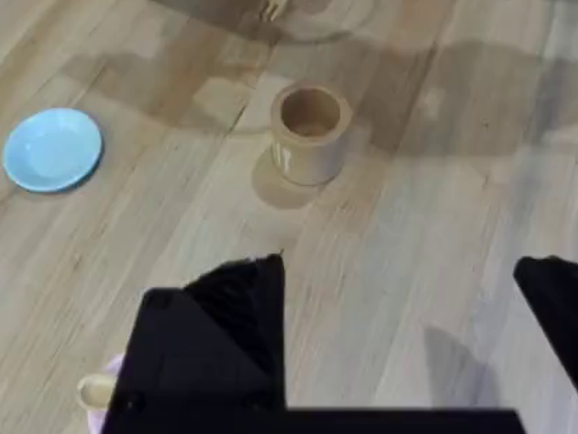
need distance point (270, 74) to point (52, 235)
Measure in centimetres. Use a full sentence.
From point (270, 74) to point (52, 235) it is 22.8cm.

In terms of depth, which comes first from the camera: point (153, 406) or point (42, 147)? Use a full sentence.
Of point (153, 406) and point (42, 147), nearest the camera position is point (153, 406).

What's the as-the-crow-flies distance from point (153, 406) to point (309, 91) (centimetres)? Use a full sentence.
The Euclidean distance from point (153, 406) to point (309, 91) measures 30.7cm.

What is the true 3D distance from point (42, 147) to point (83, 311) (centimetres)? Use a full sentence.
Measured point to point, point (42, 147) and point (83, 311) are 14.9cm apart.

Tell me if point (270, 74) is nearer to the camera than 100cm. (Y/N)
Y

How far does point (224, 247) lie from the point of view of this shot (centimetres)? Use a full sentence.
Point (224, 247) sits 38.6cm from the camera.

distance from camera to point (83, 311) (centimetres)? Use a full sentence.
In camera coordinates, point (83, 311) has a depth of 36.5cm.

